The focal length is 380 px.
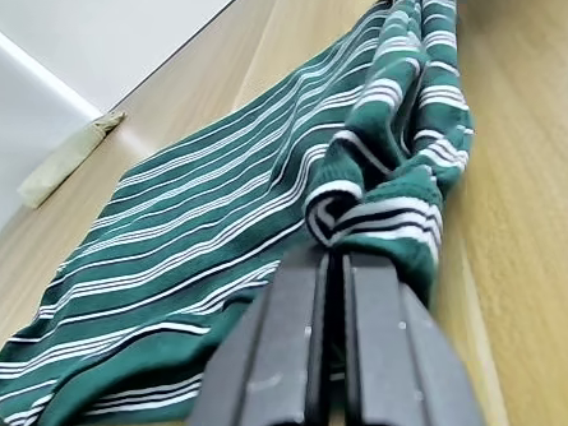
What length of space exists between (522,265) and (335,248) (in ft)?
0.176

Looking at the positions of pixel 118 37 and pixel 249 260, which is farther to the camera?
pixel 118 37

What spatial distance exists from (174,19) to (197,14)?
48mm

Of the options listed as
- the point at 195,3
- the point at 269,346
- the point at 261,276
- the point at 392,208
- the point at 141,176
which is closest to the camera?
the point at 269,346

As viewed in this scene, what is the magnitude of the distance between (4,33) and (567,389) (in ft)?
3.451

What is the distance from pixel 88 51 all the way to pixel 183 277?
2.772 feet

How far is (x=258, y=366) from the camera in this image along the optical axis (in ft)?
0.208

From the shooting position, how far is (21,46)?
2.775 feet

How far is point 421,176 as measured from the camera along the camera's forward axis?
0.095 m

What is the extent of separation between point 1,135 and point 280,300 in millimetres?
894

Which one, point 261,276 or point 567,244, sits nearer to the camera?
point 567,244

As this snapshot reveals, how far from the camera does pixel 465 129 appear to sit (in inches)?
4.31

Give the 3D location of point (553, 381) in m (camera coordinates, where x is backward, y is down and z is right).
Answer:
(-0.079, 0.037, 0.058)

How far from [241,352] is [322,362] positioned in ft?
0.044

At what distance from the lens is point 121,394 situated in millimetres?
150

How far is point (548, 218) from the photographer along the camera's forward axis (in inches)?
3.93

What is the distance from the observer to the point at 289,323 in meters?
0.069

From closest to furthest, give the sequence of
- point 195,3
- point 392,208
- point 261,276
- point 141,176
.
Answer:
point 392,208 → point 261,276 → point 141,176 → point 195,3

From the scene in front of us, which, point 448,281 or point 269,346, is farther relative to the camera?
point 448,281

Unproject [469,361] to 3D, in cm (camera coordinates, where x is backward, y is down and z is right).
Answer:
(-9.3, 3.7, 4.6)

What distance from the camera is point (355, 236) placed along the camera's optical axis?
0.085m

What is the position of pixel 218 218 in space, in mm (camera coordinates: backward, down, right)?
(-198, 3, -32)

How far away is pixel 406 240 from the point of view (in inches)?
3.26
